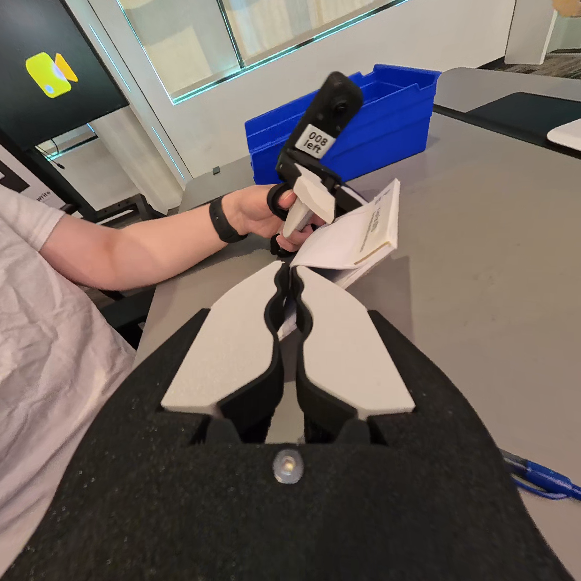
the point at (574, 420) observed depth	157 millimetres
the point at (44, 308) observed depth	308 millimetres
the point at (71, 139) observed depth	2333 millimetres
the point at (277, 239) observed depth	306 millimetres
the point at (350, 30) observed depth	2158 millimetres
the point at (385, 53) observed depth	2306 millimetres
